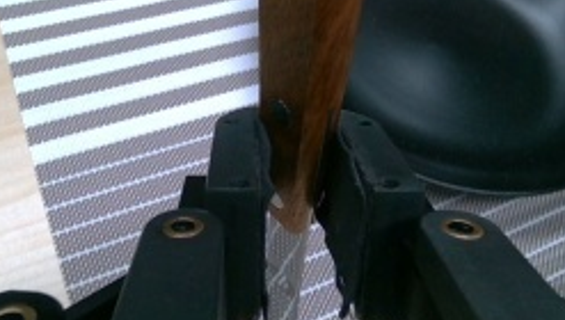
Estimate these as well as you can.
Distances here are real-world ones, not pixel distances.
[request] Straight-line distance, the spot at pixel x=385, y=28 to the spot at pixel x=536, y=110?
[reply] 9.7 cm
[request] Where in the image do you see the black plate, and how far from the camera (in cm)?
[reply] x=479, y=60, 29.9 cm
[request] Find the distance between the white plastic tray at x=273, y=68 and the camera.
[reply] no white plastic tray in this image
